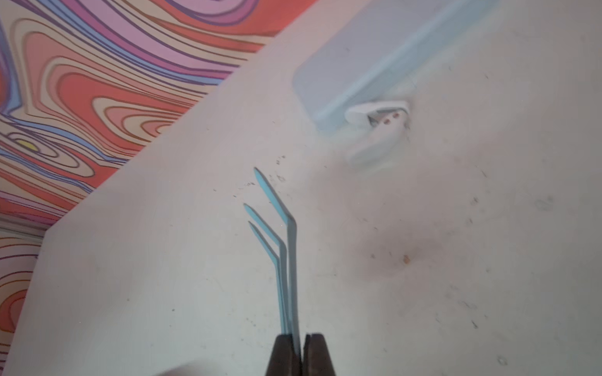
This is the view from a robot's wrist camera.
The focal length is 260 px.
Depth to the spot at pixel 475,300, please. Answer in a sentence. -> The distance from the camera to the spot at pixel 475,300 is 6.8 inches.
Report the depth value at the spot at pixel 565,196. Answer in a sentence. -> From the viewpoint of this photo, the spot at pixel 565,196 is 6.7 inches away.
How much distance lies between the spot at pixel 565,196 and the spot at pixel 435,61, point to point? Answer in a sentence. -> The spot at pixel 565,196 and the spot at pixel 435,61 are 6.4 inches apart.
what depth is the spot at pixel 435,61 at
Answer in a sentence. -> The camera depth at the spot at pixel 435,61 is 10.5 inches.
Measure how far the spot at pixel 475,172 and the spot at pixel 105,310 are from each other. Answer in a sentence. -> Measured in 3D, the distance from the spot at pixel 475,172 to the spot at pixel 105,310 is 20.3 inches.
